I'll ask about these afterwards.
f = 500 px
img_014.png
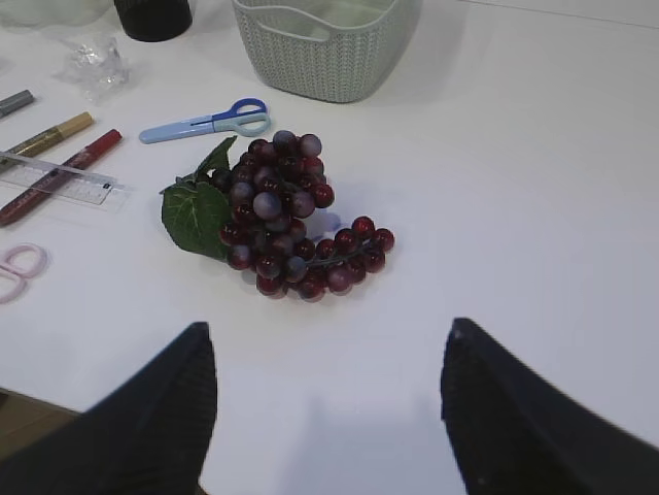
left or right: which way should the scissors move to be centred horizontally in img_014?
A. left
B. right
B. right
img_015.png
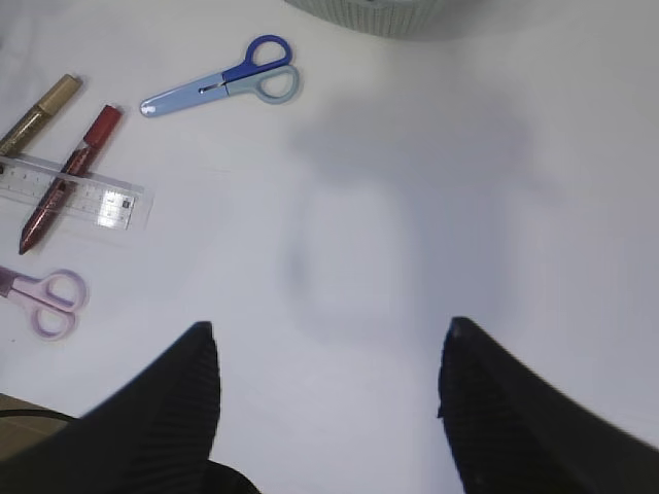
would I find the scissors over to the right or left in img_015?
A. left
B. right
A. left
